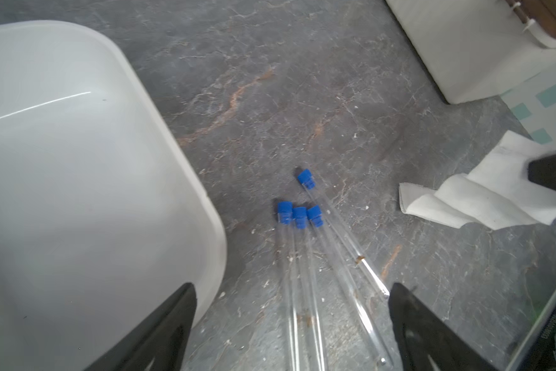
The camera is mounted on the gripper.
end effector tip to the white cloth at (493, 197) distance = 21.0cm
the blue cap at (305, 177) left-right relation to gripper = right
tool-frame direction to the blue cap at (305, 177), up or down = down
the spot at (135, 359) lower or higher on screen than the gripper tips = lower
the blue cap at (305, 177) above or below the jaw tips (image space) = above
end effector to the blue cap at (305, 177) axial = 15.0cm
